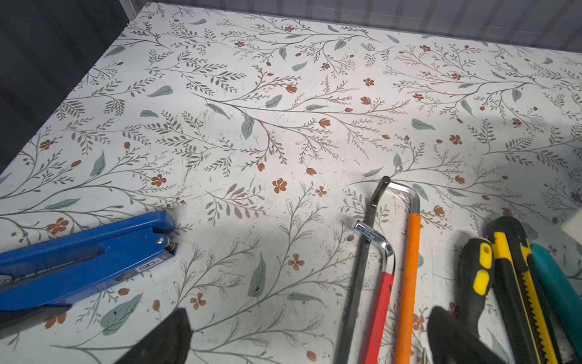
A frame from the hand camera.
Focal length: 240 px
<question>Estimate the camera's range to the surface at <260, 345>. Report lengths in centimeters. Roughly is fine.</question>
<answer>19 cm</answer>
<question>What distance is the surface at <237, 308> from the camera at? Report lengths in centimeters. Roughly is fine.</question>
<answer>21 cm</answer>
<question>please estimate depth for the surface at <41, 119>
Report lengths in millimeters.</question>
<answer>358 mm</answer>
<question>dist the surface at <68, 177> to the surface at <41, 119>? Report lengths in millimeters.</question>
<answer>159 mm</answer>
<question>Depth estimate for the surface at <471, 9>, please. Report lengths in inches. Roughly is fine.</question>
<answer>17 in</answer>
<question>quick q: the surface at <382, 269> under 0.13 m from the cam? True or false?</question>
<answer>false</answer>
